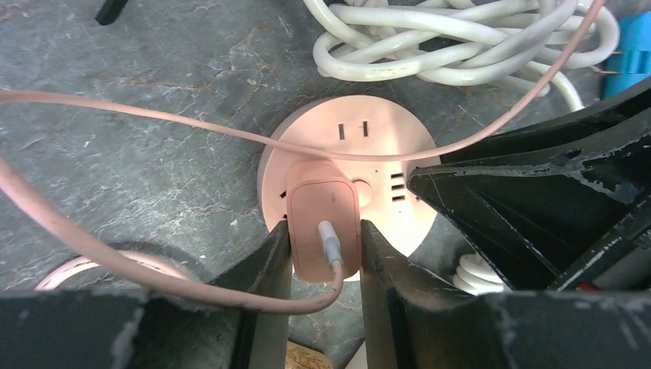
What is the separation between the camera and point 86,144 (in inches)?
6.37

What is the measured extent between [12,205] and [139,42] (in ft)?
0.33

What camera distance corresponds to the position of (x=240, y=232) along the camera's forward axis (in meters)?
0.19

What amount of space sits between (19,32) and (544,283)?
0.819 ft

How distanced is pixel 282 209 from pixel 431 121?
4.30 inches

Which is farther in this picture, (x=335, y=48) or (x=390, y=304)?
(x=335, y=48)

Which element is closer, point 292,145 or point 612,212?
point 612,212

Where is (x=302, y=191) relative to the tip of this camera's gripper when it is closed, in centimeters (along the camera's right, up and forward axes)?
(-0.8, 1.7, -2.8)

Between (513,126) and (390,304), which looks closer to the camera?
(390,304)

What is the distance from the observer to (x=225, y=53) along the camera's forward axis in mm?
169

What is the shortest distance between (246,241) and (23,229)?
0.355 feet

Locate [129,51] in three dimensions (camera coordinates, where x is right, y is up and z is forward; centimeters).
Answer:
(-9.7, 6.5, 15.8)

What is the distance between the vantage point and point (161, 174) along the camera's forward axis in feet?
0.57

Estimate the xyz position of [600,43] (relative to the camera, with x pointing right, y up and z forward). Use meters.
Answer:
(0.148, 0.078, 0.181)

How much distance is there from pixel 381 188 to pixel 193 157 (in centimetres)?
10.1

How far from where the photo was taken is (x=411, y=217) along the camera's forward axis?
0.608 ft

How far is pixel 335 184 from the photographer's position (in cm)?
12.2

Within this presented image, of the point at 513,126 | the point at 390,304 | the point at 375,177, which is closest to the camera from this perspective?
the point at 390,304

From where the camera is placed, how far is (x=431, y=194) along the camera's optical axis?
0.549 feet

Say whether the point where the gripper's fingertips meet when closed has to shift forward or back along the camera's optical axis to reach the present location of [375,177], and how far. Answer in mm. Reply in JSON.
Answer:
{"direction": "forward", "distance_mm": 25}

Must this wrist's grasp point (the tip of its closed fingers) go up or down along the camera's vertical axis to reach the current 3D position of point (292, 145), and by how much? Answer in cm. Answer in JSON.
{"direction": "up", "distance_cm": 3.8}

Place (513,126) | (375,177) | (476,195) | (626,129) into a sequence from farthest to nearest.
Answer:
(513,126) → (375,177) → (476,195) → (626,129)

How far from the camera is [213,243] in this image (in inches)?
7.44

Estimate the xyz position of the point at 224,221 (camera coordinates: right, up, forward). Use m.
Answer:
(-0.060, -0.020, 0.188)

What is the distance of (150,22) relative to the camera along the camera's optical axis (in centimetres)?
15.8

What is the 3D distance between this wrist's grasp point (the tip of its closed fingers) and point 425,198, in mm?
57

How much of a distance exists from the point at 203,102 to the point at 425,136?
0.385 ft
